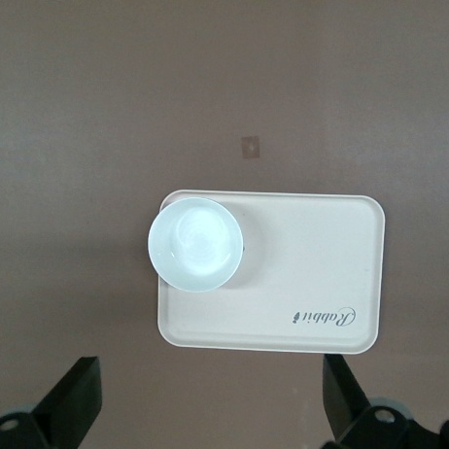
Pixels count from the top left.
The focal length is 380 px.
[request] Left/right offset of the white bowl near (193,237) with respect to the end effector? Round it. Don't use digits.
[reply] Left by two inches.
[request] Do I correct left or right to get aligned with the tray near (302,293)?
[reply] Right.
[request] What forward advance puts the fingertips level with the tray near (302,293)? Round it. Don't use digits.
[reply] Fourteen inches.
